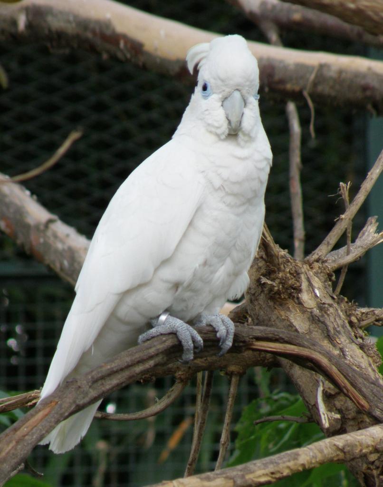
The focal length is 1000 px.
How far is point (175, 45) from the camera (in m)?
0.875
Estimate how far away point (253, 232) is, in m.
0.650
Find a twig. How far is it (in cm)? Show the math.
Pixel: (292, 153)
Edges: (272, 23), (303, 257)
Apparent span = √((303 - 272)² + (257 - 23)²) = 236 px
Actual span ≈ 19.0 cm
Distance = focal length × actual span / apparent span = 1000 × 19.0 / 236 = 80.5 cm
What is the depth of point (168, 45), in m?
0.875
